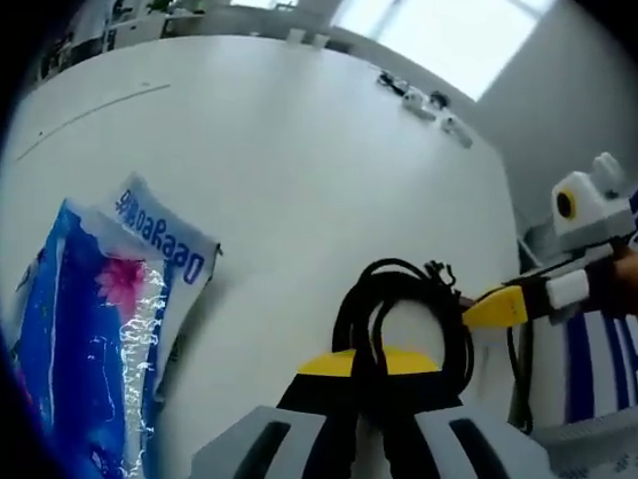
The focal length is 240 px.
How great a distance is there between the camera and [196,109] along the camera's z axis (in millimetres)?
238

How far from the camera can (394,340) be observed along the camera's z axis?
0.142 m

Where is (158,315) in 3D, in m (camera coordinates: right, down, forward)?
(-0.079, 0.035, 0.095)

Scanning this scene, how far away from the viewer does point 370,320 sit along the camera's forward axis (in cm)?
14.6

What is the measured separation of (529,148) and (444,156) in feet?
5.871

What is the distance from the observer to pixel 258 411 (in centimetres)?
5.8

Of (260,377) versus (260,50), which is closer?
(260,377)

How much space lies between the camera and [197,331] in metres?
0.109

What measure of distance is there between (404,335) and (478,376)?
0.264 feet

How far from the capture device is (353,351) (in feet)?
0.346

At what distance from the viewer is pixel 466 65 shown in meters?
1.347

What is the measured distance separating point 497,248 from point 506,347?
0.167 m

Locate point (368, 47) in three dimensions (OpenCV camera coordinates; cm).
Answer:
(36.5, -182.3, 173.7)

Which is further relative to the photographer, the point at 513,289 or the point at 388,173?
the point at 388,173

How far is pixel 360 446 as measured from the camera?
0.093m

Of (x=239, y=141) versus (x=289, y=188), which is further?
(x=239, y=141)

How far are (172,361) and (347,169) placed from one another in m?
0.234

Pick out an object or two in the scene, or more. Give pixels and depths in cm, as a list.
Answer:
- white table (281, 148): 23.6 cm
